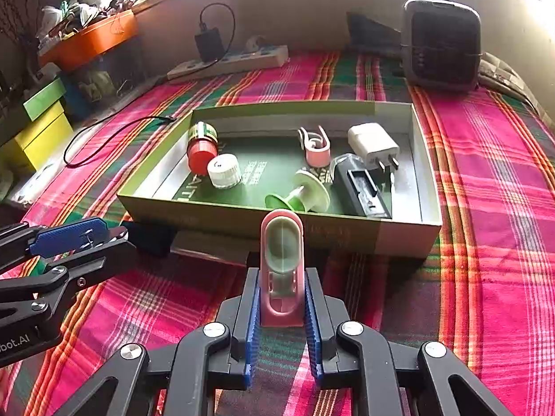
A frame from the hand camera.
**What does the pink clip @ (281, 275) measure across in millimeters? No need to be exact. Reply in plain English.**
Something like 18mm.

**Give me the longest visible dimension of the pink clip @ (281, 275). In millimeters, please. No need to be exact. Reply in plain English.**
That's around 48mm.

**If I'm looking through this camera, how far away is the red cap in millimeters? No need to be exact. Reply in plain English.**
Approximately 235mm.

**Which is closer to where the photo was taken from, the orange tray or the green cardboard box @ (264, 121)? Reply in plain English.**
the green cardboard box

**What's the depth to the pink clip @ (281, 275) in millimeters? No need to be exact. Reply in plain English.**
Looks like 105mm.

